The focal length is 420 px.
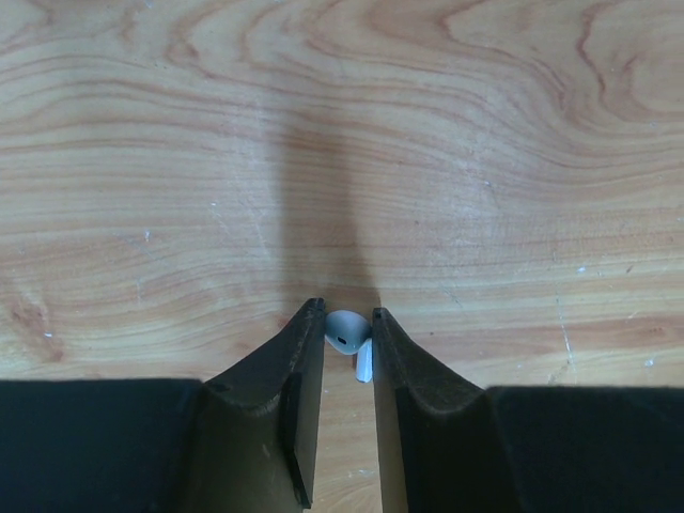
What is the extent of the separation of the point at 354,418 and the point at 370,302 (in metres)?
0.056

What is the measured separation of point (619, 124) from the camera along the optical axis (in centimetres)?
12.7

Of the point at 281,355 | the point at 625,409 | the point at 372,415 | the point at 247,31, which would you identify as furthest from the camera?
the point at 372,415

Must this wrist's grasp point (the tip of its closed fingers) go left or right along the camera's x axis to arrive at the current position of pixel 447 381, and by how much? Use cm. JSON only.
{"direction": "right", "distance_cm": 2.0}

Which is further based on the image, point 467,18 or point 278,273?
point 278,273

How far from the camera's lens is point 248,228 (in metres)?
0.138

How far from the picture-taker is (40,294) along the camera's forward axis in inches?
5.77

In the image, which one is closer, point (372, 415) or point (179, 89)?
point (179, 89)

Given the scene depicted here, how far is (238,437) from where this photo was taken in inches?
1.90

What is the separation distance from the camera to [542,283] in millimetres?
149

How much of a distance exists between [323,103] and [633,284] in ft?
0.417

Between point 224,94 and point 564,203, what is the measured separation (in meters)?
0.113

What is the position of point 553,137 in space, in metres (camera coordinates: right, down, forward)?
(0.063, -0.038, 0.128)

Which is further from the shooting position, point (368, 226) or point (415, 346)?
point (368, 226)

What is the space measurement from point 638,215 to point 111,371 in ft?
0.657

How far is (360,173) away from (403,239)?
27 millimetres

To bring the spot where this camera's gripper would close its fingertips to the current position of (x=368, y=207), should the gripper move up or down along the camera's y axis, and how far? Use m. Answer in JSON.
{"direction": "up", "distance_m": 0.036}

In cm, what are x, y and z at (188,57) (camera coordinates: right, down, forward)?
(-4.5, -5.7, 11.7)

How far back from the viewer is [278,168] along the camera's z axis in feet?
0.428

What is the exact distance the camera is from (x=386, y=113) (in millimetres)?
125

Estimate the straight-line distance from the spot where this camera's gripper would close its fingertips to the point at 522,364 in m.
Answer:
0.075

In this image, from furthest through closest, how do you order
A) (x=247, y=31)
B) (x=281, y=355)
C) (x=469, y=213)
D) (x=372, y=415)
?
1. (x=372, y=415)
2. (x=469, y=213)
3. (x=247, y=31)
4. (x=281, y=355)

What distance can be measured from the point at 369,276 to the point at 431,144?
0.049m

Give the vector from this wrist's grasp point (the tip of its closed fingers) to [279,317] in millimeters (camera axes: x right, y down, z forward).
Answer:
(-24, 3, 3)

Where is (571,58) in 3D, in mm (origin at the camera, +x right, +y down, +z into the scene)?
(64, -58, 119)

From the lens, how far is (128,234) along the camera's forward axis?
138mm

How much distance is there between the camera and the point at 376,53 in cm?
11.8
